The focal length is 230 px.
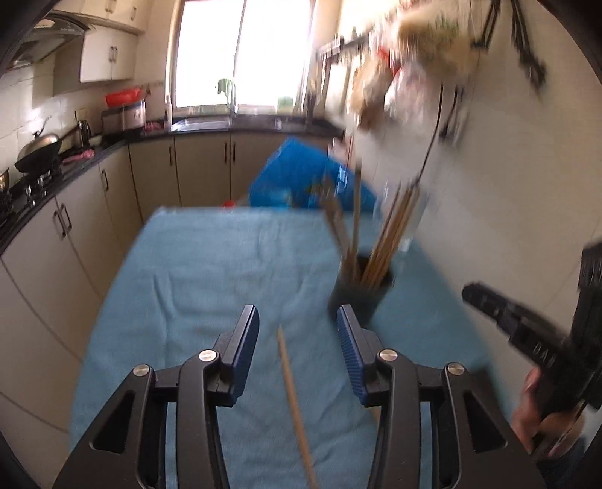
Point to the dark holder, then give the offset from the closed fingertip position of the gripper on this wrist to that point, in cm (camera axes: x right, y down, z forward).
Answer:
[361,297], offset (8.1, 2.4, 15.6)

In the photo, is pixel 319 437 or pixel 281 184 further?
pixel 281 184

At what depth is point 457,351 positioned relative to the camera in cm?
31.3

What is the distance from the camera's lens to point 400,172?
0.794 meters

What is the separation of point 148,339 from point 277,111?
1906 mm

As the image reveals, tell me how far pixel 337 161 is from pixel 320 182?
0.334 feet

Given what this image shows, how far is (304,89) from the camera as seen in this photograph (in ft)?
5.102

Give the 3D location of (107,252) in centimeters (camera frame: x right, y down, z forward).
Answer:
(-111.2, 0.2, 100.2)

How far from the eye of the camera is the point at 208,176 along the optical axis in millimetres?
1369

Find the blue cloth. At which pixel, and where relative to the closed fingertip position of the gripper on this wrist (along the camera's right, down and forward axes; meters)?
[211, 271], offset (-0.158, 0.000, 0.267)

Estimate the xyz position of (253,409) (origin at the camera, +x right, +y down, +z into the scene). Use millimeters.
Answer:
(-54, 189, 226)

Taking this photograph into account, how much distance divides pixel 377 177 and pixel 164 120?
62.57 inches

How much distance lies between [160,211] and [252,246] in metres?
0.292

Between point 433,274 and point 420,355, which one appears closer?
point 420,355

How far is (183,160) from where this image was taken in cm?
126.0

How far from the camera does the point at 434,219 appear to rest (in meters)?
0.635

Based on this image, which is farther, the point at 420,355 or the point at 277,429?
the point at 420,355

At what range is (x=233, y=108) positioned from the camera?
4.658 ft

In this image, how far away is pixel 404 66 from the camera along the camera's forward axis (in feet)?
1.617
